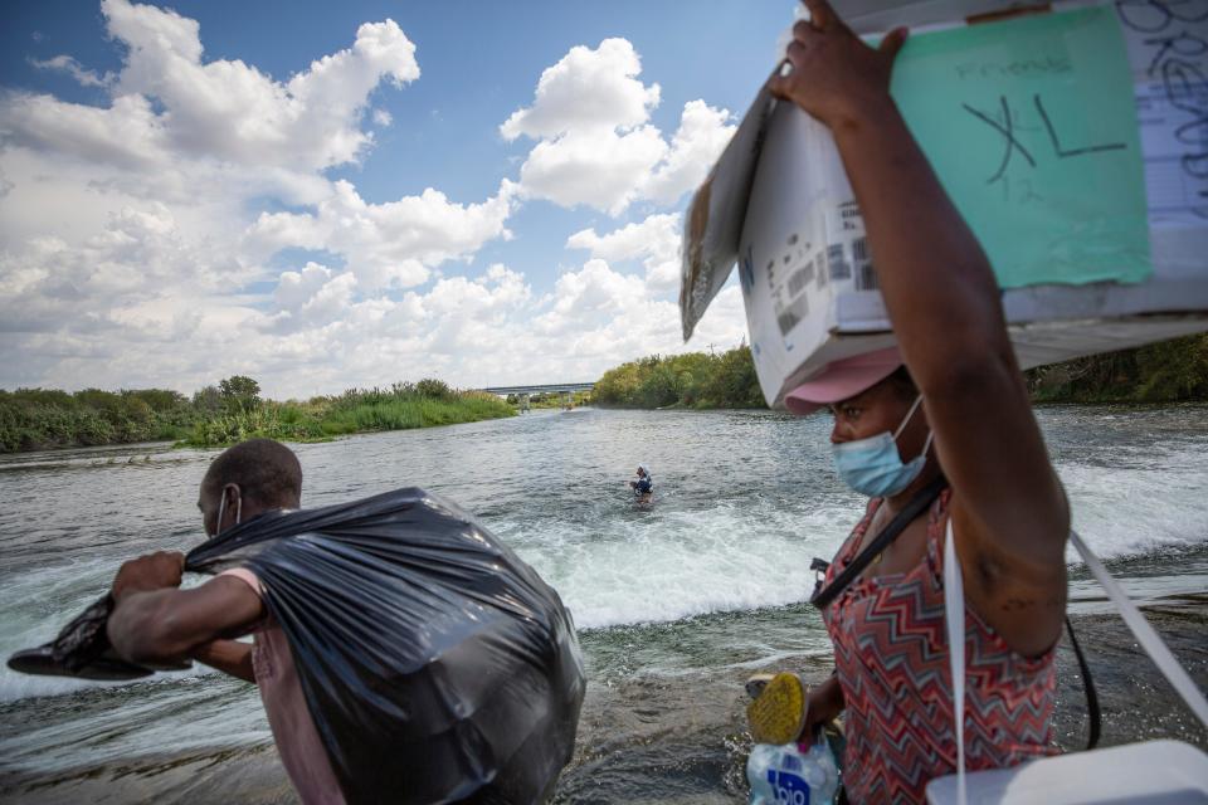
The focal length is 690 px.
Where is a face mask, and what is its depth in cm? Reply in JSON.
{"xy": [878, 462], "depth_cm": 110.9}
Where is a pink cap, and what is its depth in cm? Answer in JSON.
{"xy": [843, 380], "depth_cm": 109.8}
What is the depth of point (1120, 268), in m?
1.032
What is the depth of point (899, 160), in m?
1.021
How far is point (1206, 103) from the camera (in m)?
1.037
